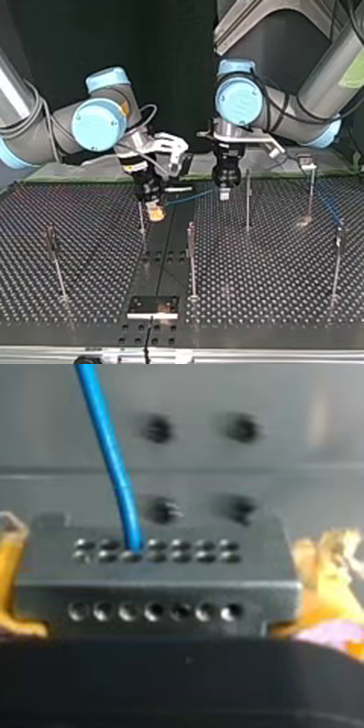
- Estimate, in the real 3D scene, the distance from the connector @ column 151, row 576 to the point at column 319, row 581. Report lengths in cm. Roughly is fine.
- 3 cm
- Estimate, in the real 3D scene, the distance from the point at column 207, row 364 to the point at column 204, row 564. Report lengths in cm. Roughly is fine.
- 16 cm
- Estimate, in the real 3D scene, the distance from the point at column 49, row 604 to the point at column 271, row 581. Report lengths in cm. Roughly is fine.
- 3 cm
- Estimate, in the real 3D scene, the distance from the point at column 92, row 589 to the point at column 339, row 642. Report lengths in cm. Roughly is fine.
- 4 cm
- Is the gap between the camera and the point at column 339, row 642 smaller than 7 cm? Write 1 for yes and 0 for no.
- 0
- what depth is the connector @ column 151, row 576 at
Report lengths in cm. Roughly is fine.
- 12 cm
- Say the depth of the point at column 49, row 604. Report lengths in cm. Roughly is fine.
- 12 cm
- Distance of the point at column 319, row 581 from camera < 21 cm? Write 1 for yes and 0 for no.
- 1
